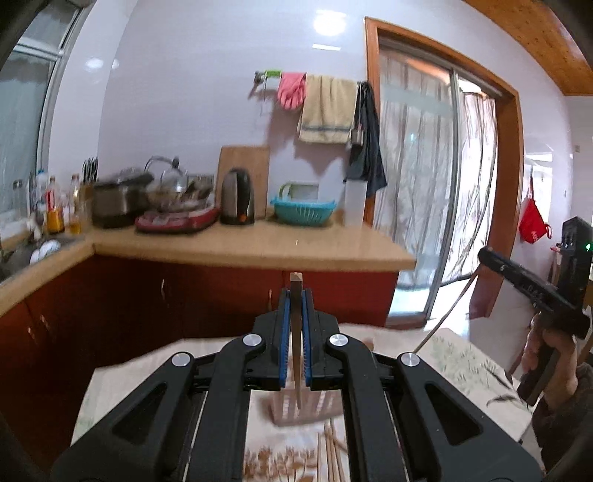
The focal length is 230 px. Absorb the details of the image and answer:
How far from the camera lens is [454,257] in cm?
155.5

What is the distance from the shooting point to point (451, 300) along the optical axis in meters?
1.621

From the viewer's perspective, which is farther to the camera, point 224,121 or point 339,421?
point 224,121

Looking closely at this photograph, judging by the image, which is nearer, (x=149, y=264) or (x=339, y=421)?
(x=339, y=421)

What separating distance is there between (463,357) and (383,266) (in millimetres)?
371

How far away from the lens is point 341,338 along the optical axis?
0.078m

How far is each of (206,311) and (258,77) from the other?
1.066 metres

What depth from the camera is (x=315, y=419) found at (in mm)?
311

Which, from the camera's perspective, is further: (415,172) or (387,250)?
(415,172)

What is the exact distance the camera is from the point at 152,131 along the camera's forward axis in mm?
991

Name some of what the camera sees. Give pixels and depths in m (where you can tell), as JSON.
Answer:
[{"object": "floral tablecloth", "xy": [460, 363], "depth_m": 0.415}, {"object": "kettle", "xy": [237, 197], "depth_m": 0.851}, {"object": "teal basket", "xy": [304, 211], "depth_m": 0.893}, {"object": "pinkish slotted utensil holder", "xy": [315, 406], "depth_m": 0.295}, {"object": "kitchen counter", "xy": [256, 245], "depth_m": 0.683}, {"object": "wooden chopstick", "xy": [295, 334]}]

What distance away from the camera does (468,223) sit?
4.856 ft

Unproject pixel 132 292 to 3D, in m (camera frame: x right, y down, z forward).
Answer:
(-0.586, 0.190, 0.646)

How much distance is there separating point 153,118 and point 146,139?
0.131 metres

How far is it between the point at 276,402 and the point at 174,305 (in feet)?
1.768

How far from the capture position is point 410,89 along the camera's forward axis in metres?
1.200

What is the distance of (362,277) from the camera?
661mm

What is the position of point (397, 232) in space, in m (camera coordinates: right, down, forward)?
(0.695, -0.049, 1.465)
